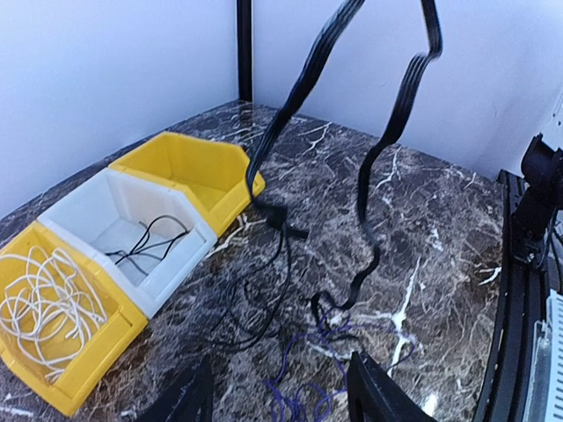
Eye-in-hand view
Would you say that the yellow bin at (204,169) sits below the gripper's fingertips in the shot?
No.

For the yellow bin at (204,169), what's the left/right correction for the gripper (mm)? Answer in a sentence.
To line the gripper up with the yellow bin at (204,169), it needs to move 108mm to the left.

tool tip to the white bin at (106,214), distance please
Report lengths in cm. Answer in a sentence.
Distance from the claw tips to the white bin at (106,214) is estimated at 36.5cm.

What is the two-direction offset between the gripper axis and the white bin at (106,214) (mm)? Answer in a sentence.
It's 233mm to the left and 66mm down in the gripper's frame.

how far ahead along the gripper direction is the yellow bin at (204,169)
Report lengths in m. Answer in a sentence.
The axial distance from the jaws to the yellow bin at (204,169) is 0.363m.

